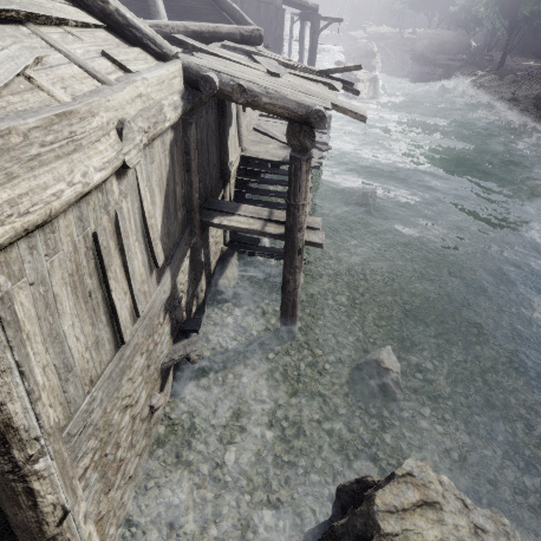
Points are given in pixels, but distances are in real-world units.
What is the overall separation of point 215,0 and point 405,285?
11652 millimetres

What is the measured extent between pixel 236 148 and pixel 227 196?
2.10 metres

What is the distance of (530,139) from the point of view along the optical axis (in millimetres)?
22666

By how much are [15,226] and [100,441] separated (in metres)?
3.05

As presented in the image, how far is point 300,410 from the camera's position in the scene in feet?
25.2

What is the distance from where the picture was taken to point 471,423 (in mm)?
7804

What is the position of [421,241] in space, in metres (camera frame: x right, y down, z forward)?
(5.38, -1.06, 13.21)

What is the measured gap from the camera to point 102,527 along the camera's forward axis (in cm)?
514

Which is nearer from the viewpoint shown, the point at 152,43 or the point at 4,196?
the point at 4,196

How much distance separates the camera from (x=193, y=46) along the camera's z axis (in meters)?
6.86

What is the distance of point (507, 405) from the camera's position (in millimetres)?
8188

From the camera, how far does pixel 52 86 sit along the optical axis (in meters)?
3.58

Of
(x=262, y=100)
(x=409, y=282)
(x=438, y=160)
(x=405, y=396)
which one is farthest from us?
(x=438, y=160)

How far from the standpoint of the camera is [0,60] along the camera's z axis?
316 cm

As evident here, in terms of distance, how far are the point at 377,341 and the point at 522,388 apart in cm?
329

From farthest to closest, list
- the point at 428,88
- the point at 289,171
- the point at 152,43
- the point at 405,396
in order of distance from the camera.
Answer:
the point at 428,88 → the point at 405,396 → the point at 289,171 → the point at 152,43

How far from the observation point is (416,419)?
775 cm

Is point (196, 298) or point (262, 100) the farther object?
point (196, 298)

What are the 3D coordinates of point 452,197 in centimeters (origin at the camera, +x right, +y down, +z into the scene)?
(819, -328, 1641)

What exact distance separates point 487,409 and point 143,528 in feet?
22.4

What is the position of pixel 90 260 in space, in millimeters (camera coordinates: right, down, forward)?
(-1913, -123, 4113)

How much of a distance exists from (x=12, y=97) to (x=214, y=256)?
22.0 feet

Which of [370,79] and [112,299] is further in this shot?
[370,79]
